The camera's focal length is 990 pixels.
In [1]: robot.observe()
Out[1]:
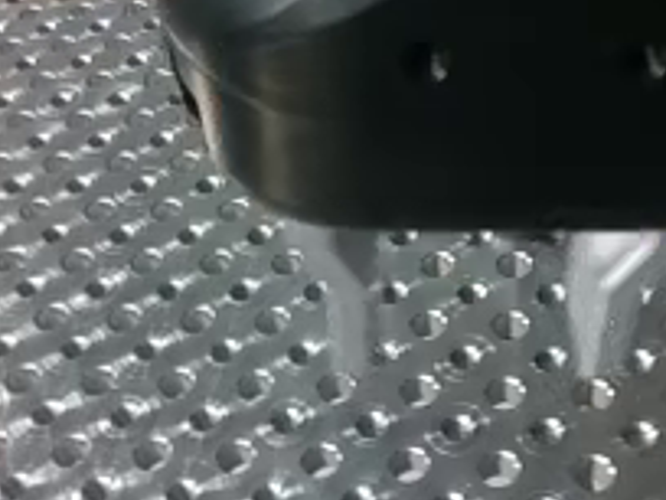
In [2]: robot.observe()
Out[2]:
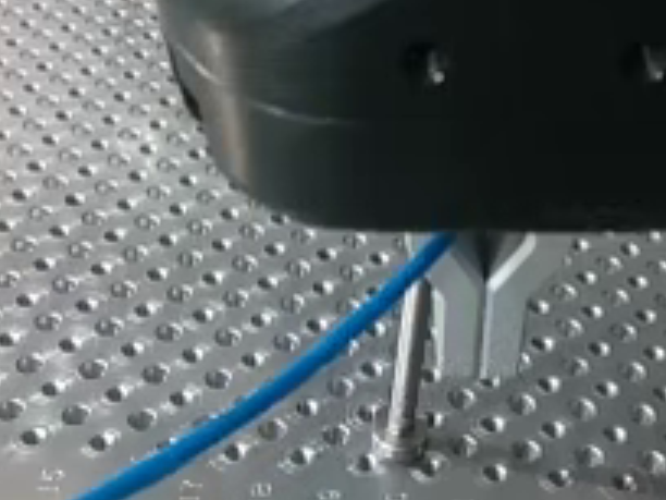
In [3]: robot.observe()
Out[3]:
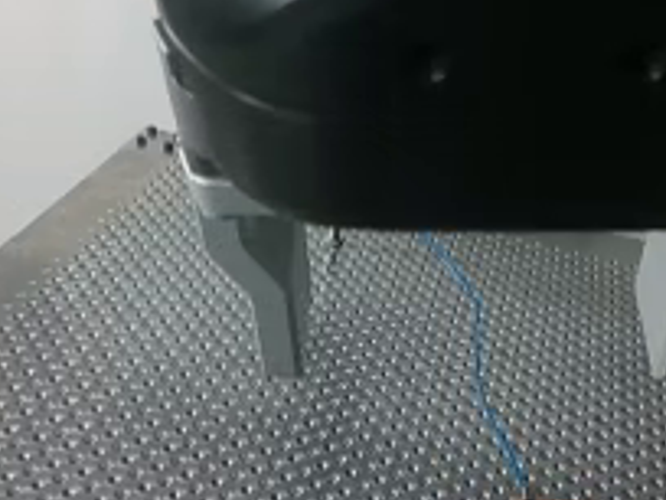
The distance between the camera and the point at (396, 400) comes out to 29.0 inches.
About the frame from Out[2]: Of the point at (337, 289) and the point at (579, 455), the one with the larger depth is the point at (337, 289).
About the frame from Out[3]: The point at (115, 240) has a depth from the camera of 35.1 inches.
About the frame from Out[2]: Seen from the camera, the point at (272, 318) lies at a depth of 13.8 inches.
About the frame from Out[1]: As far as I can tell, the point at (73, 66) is 13.7 inches from the camera.
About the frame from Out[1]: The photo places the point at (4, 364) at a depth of 10.2 inches.
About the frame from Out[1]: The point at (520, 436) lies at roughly 8.6 inches from the camera.
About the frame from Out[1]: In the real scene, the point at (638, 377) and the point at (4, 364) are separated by 6.2 inches, point to point.
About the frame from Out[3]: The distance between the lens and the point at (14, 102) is 66.8 inches.
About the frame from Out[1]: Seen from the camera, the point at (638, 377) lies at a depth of 8.7 inches.
